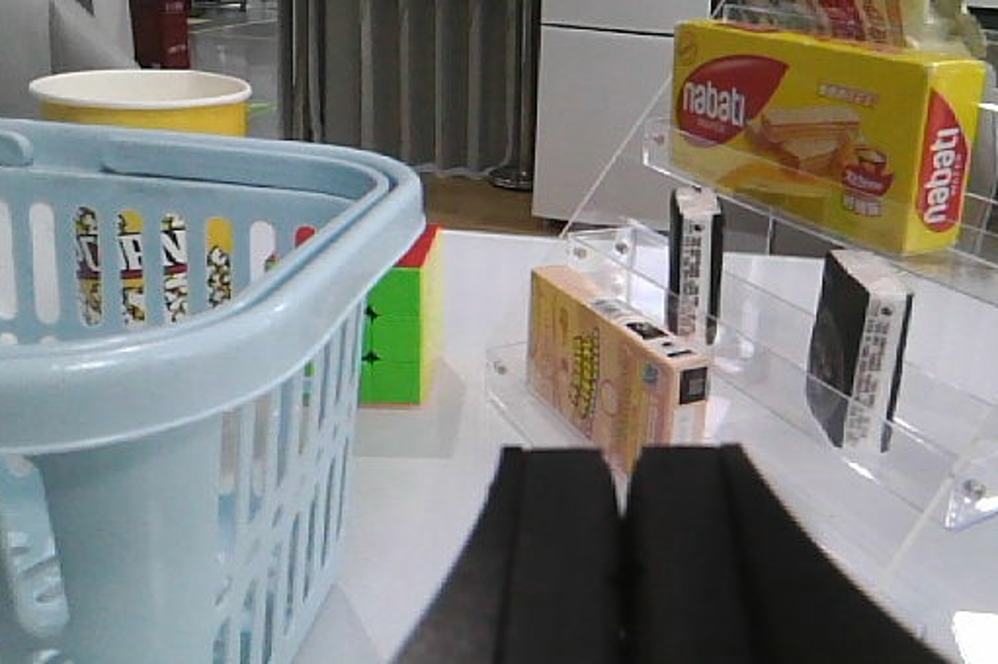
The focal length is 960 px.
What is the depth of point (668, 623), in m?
0.082
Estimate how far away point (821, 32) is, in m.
0.537
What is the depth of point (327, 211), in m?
0.407
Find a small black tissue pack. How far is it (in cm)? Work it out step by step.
Position in the image: (860, 350)
Edge pixels: (841, 447), (872, 254)
Size in pixels = sqrt((872 - 841)**2 + (447 - 254)**2) = 195 px
Actual size ~ 8.6 cm
Depth = focal length * actual size / size in pixels = 960 * 8.6 / 195 = 42.3 cm
